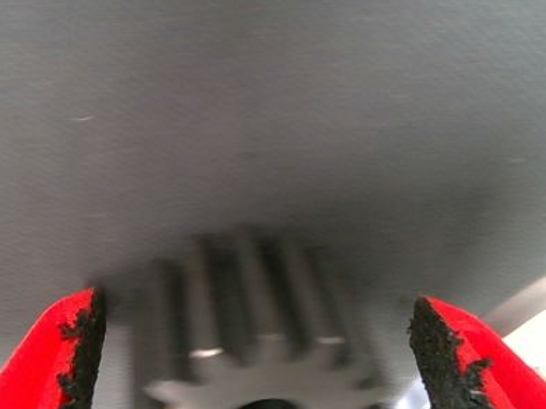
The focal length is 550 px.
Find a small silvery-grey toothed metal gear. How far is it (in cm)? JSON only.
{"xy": [260, 384], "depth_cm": 7.9}
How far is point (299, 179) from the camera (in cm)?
8.8
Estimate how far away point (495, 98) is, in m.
0.085
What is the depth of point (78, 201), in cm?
8.5
